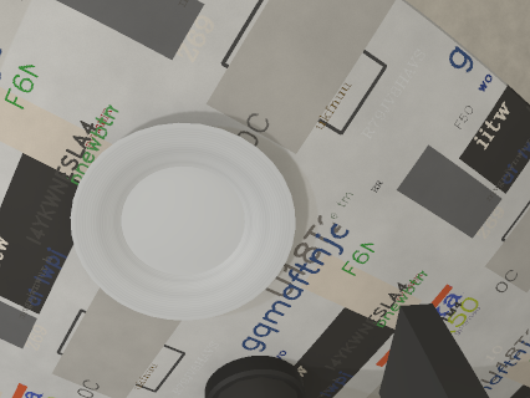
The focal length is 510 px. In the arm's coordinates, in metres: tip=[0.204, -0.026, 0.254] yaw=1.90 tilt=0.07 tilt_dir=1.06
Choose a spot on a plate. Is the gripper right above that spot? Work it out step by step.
Plate: at (183, 222)
Spot straight below the gripper: (178, 81)
Gap right in the image ≈ 0.001 m
Gap up in the image ≈ -0.100 m
Image right, in the arm's axes = (cos(yaw), sin(yaw)) = (cos(1.90), sin(1.90)) = (-0.323, 0.946)
Image up, in the arm's axes = (-sin(yaw), cos(yaw)) = (-0.946, -0.323)
Move = gap right × image right + gap up × image up = 0.001 × (-0.323, 0.946) + (-0.100) × (-0.946, -0.323) = (0.094, 0.033) m
Goal = tip + move = (0.204, -0.026) + (0.094, 0.033) = (0.298, 0.007) m
Length of the move = √(0.094² + 0.033²) = 0.100 m
Lined up (within 0.02 m)? 0.100 ≥ 0.02, so no
